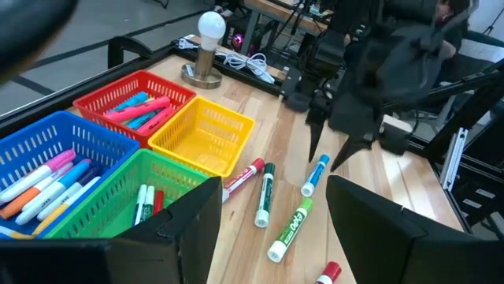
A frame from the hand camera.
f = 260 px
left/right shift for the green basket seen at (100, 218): left 17.3 centimetres
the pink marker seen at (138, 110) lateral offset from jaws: left 19.6 centimetres
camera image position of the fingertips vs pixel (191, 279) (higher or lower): higher
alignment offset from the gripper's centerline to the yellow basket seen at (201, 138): left 10.4 centimetres, then down 9.0 centimetres
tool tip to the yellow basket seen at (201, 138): 36.2 centimetres
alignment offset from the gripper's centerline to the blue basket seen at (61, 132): left 25.8 centimetres, then down 4.2 centimetres
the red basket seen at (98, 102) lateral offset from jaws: left 24.5 centimetres
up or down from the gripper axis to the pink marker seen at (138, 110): down
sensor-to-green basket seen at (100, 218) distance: 26.8 centimetres
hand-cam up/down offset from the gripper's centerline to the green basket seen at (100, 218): down 11.0 centimetres
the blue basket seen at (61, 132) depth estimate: 32.5 centimetres
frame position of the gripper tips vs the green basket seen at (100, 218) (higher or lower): higher
